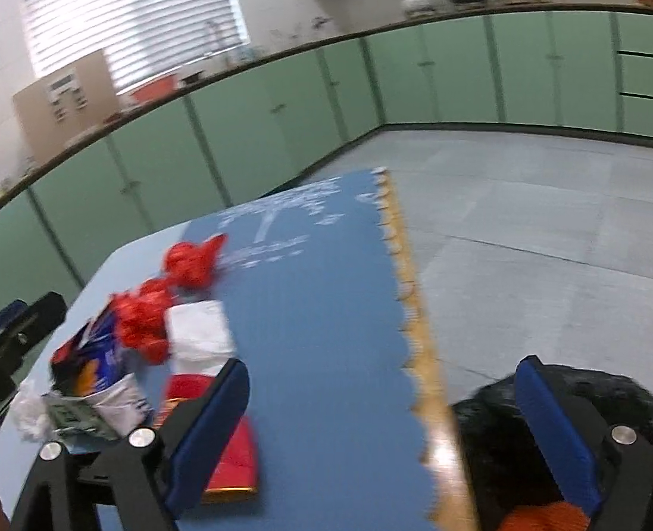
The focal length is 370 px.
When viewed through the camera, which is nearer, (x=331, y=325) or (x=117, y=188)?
(x=331, y=325)

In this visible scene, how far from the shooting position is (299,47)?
1.956 metres

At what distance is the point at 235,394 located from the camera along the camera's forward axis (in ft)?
0.337

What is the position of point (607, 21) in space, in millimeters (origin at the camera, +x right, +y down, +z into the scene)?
(1335, -1238, 1096)

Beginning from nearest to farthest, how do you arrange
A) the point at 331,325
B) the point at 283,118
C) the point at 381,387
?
1. the point at 381,387
2. the point at 331,325
3. the point at 283,118

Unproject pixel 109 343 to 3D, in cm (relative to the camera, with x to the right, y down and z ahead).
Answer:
(-22.9, 8.0, 32.7)

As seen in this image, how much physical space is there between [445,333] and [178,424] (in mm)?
899

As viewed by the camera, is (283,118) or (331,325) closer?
(331,325)

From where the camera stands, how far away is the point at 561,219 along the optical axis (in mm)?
1110

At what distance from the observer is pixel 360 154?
7.562 feet

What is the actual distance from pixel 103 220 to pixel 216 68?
122.0cm

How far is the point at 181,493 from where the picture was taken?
0.210 ft

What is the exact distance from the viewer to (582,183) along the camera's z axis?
1.244 m

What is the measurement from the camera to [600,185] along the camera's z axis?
119.0 centimetres

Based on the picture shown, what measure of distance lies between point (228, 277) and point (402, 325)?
0.227 meters

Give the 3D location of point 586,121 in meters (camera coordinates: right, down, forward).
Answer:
(1.406, -0.808, 1.531)

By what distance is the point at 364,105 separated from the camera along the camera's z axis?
2.418m

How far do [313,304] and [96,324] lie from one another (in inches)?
9.90

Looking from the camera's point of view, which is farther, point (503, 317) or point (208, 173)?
point (208, 173)

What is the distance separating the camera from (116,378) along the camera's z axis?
299 millimetres

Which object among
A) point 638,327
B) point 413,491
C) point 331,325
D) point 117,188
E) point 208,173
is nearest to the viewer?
point 413,491

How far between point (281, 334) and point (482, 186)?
55.96 inches

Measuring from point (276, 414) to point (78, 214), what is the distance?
5.260 ft
